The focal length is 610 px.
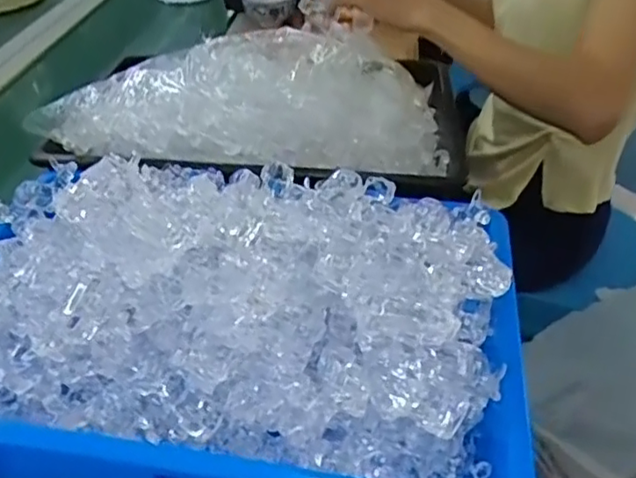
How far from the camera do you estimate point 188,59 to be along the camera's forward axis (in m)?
0.580

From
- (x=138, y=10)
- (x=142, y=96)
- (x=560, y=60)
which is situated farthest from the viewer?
(x=138, y=10)

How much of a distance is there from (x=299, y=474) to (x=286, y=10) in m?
1.001

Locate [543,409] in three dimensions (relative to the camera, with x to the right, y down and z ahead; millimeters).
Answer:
(333, 251, 903)

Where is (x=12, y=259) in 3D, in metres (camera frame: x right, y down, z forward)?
(-0.220, 0.015, 0.442)

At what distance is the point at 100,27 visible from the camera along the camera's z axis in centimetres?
142.5

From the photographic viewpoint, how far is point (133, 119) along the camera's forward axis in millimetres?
562

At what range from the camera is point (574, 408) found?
90.5 cm

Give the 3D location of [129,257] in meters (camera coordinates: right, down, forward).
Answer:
(-0.132, 0.013, 0.428)

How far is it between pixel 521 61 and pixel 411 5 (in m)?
0.148

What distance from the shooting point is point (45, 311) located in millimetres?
418

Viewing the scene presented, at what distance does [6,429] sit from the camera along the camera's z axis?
354 millimetres

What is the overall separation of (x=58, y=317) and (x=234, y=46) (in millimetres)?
320

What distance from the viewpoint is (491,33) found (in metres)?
0.641

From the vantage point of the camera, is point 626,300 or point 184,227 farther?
point 626,300

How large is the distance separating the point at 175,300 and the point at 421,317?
16.8 cm

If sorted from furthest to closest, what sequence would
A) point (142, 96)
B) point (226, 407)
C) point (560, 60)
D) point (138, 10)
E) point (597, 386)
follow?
point (138, 10) > point (597, 386) > point (560, 60) > point (142, 96) > point (226, 407)

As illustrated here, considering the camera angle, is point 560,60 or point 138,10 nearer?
point 560,60

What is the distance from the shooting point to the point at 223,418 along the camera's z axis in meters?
0.399

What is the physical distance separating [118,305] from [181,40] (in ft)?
3.707

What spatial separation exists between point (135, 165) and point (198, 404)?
17.8 cm

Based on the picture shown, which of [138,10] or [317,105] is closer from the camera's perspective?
[317,105]

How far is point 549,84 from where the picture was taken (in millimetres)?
750
